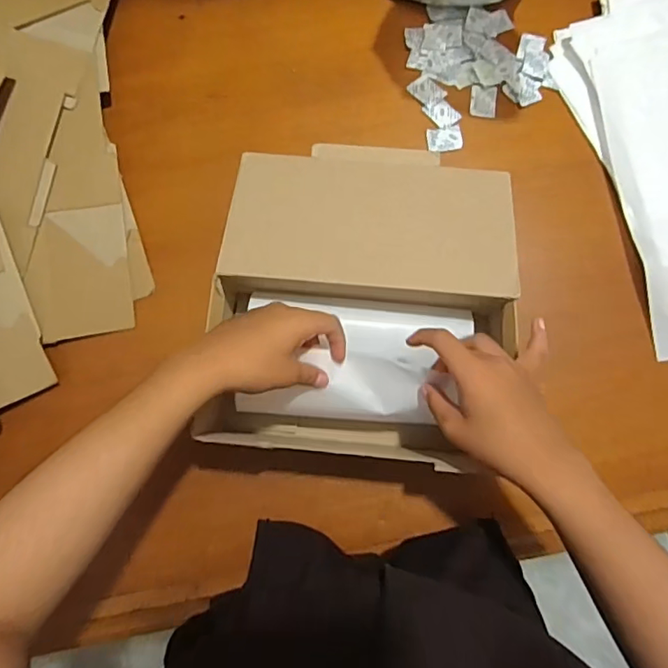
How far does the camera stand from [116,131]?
553 mm

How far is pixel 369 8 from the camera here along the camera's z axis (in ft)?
1.90

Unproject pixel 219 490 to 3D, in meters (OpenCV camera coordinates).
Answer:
(-0.111, 0.144, 0.534)

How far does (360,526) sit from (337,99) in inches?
17.92

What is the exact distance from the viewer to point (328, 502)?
0.53 m

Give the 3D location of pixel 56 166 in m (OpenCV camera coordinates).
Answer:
(-0.296, -0.180, 0.532)

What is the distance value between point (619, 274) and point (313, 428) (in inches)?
13.83

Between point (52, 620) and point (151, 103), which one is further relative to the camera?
point (151, 103)

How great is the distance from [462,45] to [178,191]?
0.37 m

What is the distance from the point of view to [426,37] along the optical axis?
0.56 m

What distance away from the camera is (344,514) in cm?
52.9

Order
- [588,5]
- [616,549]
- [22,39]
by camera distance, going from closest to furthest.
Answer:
[616,549]
[22,39]
[588,5]

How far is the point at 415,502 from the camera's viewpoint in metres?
0.52

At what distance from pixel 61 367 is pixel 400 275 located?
0.35 meters

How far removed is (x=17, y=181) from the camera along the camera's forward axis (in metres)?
0.51

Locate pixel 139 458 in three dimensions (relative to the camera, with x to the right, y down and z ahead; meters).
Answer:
(-0.123, 0.075, 0.347)

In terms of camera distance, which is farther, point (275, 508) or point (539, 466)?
point (275, 508)

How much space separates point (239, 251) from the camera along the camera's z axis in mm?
467

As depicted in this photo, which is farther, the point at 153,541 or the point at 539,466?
the point at 153,541

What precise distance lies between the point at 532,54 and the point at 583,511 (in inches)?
19.51

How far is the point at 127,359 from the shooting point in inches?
21.63

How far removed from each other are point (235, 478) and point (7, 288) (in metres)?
0.29

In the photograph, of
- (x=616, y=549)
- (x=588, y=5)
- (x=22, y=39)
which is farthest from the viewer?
(x=588, y=5)
